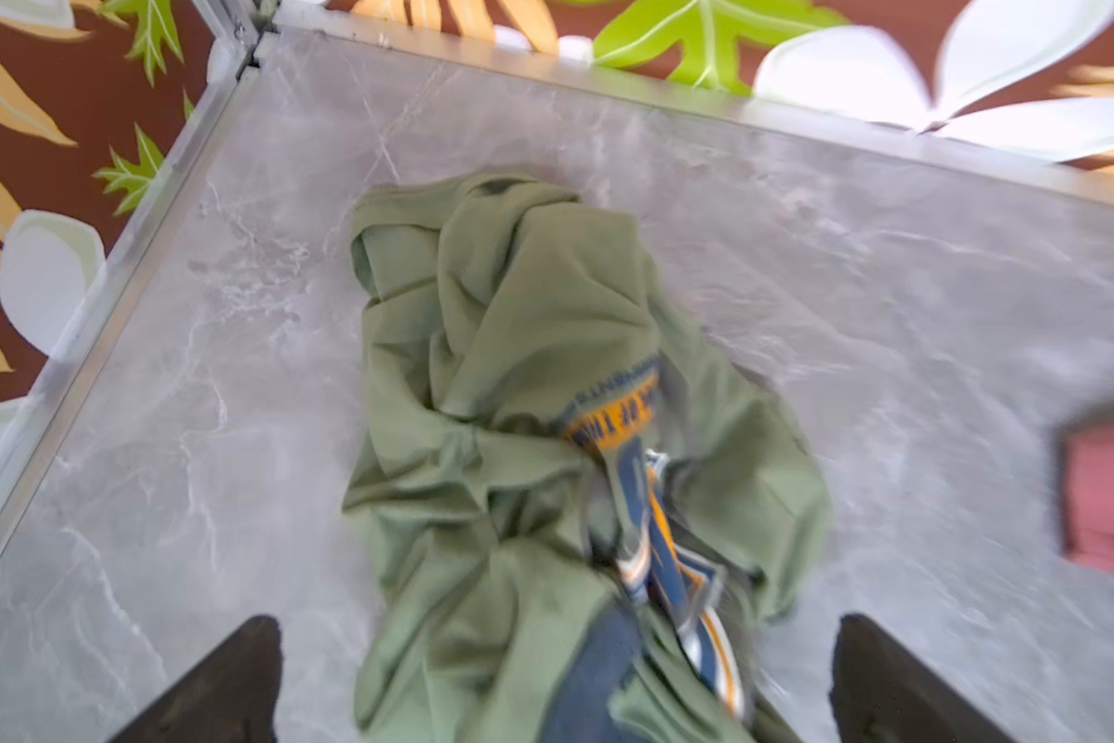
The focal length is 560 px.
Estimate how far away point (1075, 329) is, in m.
0.30
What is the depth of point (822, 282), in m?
0.31
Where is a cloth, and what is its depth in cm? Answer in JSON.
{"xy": [528, 338], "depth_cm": 21.2}
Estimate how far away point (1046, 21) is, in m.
0.29
